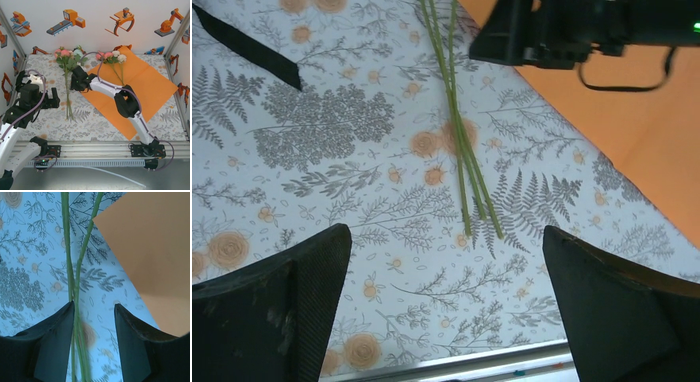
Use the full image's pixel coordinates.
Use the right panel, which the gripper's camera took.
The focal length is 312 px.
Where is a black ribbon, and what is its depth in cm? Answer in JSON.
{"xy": [247, 46], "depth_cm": 34.2}
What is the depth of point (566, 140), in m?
0.388
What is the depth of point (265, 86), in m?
0.345
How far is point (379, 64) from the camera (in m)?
0.363
